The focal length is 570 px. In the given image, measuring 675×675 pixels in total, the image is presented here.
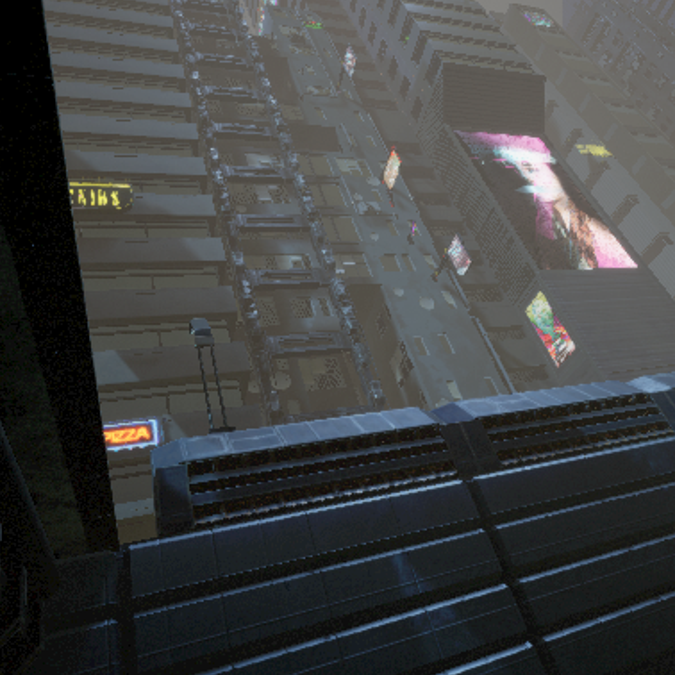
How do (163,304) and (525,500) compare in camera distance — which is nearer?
(525,500)

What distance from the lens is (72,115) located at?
29.6 m

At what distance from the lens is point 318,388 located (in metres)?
28.5

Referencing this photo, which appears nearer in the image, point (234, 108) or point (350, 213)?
point (350, 213)

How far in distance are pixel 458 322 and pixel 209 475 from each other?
23373 millimetres

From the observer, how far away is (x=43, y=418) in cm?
575

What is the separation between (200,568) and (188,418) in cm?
1258

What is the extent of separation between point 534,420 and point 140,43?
3427cm

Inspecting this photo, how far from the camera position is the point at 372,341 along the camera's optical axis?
33.7 m

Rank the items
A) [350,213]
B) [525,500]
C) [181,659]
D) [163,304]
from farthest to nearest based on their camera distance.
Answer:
[350,213] > [163,304] > [525,500] > [181,659]

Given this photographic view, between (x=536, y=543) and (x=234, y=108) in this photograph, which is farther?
(x=234, y=108)

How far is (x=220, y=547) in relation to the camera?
8.80 metres

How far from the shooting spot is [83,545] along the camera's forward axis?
8.49 m

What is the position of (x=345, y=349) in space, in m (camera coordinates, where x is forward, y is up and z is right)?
(25.93, -0.52, 0.42)

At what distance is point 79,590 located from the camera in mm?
8040

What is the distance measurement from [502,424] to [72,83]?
30.2 metres

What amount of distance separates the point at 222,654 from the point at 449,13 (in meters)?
51.8

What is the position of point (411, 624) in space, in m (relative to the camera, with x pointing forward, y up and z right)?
(8.71, -4.39, 1.15)

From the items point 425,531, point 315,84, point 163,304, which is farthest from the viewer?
point 315,84

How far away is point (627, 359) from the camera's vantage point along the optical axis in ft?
100

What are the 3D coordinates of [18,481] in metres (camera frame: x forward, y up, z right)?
(5.60, -1.36, -3.00)

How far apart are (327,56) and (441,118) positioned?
12.3 meters

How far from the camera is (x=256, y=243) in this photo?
1236 inches
